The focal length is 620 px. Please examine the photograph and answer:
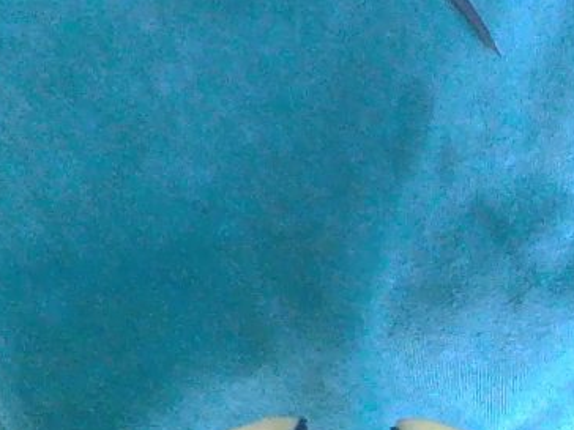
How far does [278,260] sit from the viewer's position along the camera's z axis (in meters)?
0.112

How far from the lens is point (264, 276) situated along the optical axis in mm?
111

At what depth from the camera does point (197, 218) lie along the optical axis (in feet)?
0.350

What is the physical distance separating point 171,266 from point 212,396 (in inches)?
0.98

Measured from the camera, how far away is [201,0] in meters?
0.101

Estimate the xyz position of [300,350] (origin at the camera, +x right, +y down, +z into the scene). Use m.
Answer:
(0.003, 0.025, 0.115)

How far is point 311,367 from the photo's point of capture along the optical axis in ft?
0.381

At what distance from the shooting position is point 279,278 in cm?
11.2

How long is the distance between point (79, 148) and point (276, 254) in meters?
0.037

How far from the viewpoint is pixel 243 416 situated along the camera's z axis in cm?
11.3

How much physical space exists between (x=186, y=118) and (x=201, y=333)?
1.46 inches

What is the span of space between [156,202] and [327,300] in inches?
1.42

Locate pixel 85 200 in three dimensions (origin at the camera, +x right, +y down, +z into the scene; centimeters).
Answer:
(-3.2, -0.2, 10.0)

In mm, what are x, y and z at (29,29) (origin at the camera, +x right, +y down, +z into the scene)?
(-38, -28, 95)

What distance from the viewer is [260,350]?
0.370ft

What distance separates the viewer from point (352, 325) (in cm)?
11.7

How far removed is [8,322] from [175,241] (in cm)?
2.8
